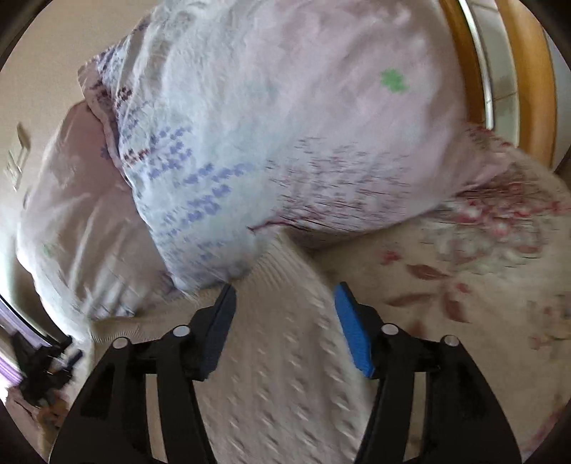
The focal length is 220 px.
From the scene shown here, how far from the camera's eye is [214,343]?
0.077 metres

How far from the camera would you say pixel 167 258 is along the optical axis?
23.2cm

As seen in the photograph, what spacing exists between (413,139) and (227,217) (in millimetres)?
170

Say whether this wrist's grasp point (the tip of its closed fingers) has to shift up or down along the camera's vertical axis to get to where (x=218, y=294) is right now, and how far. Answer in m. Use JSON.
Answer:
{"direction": "down", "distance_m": 0.034}

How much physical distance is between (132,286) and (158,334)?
79mm

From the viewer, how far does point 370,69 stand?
0.421 feet

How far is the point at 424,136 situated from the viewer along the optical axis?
140 mm

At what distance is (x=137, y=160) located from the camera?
19.2 centimetres

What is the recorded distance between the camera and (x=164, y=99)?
0.545ft

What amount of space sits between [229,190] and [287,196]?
49mm

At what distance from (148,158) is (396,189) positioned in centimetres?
23.6

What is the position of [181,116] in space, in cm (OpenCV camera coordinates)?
(-9.6, -10.7, 16.7)

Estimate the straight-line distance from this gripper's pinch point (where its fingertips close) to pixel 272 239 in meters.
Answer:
0.073

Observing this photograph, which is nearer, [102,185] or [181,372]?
[181,372]

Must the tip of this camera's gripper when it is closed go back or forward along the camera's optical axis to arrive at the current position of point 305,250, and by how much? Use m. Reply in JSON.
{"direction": "forward", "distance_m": 0.078}

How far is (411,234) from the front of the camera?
0.186 metres

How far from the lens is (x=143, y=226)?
0.251 metres

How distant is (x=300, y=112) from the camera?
0.484ft

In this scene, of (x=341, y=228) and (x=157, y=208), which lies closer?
(x=341, y=228)

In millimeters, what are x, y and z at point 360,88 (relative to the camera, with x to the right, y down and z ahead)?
(58, -109, 135)

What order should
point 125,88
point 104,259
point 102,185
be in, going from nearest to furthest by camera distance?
point 125,88
point 102,185
point 104,259

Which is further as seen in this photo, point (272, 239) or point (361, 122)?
point (272, 239)

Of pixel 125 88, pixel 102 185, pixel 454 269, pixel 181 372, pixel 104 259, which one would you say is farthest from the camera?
pixel 104 259

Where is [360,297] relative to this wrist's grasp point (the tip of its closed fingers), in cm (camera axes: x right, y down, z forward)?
(6.3, 1.9, 4.5)

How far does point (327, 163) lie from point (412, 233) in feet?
0.354

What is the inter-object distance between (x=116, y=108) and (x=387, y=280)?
0.359 metres

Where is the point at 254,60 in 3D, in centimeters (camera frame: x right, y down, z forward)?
(-2.5, -14.0, 13.9)
